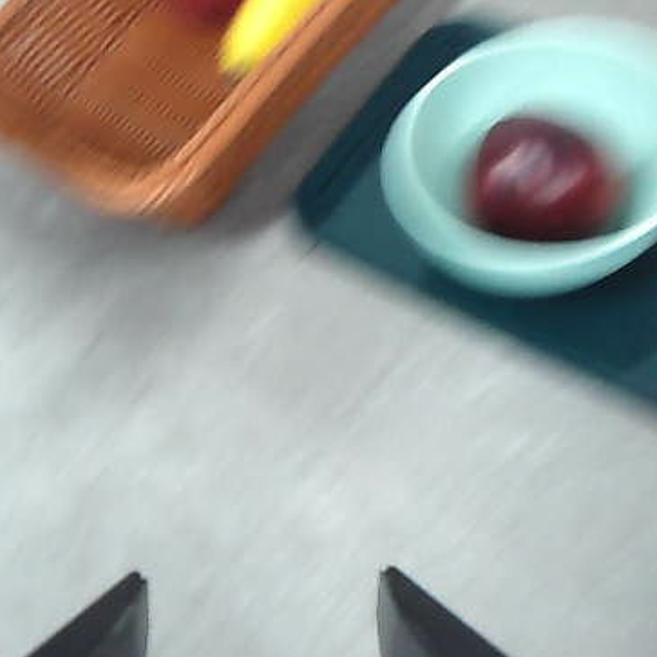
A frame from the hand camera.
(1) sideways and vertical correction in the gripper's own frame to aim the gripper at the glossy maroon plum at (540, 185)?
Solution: Right: 11.1 cm; up: 3.5 cm.
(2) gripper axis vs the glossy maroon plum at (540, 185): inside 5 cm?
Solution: No.
